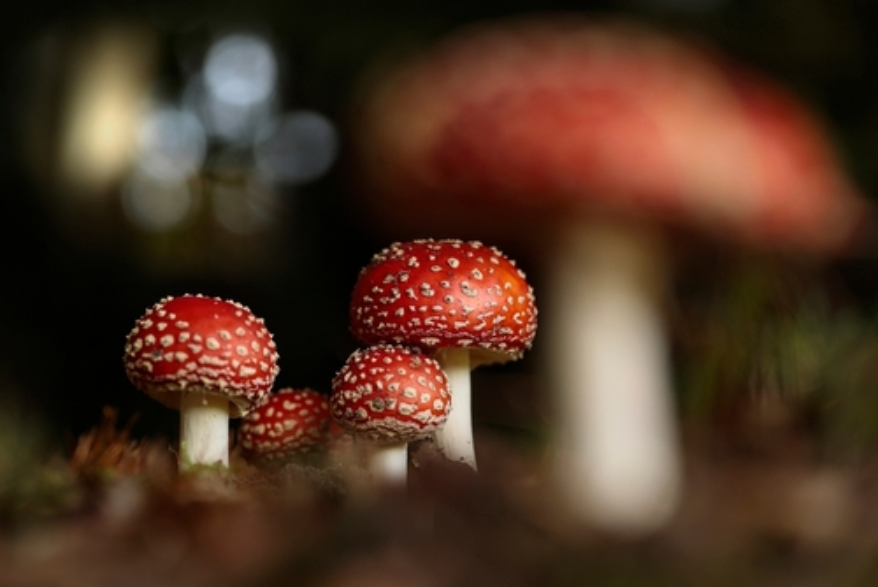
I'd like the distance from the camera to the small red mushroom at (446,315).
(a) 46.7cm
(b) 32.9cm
(a) 46.7cm

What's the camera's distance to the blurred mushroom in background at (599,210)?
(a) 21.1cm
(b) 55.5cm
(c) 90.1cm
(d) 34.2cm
(d) 34.2cm

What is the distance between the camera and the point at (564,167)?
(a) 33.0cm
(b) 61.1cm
(a) 33.0cm

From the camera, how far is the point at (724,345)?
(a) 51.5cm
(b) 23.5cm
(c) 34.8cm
(a) 51.5cm

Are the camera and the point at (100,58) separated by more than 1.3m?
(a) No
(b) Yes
(a) No

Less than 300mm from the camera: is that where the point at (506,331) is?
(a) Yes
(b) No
(b) No

